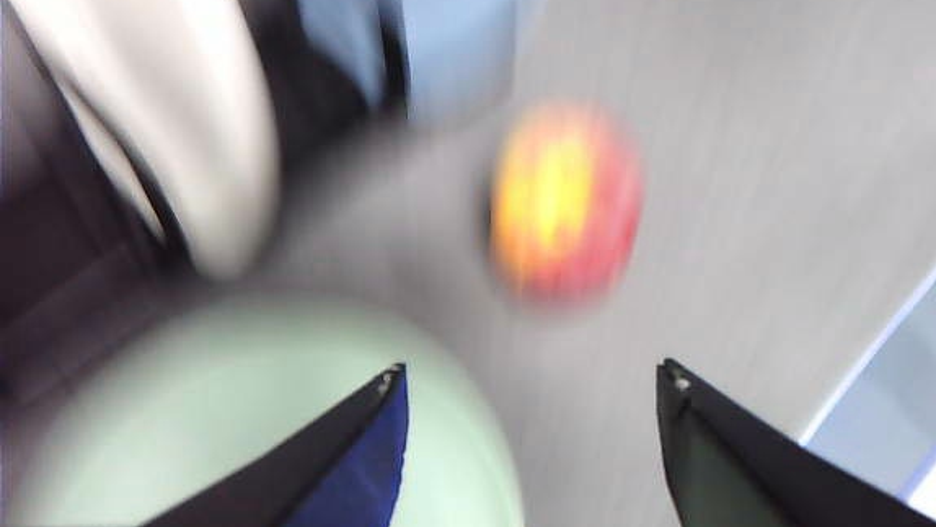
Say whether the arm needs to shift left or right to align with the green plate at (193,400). Left
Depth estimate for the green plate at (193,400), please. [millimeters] 338 millimeters
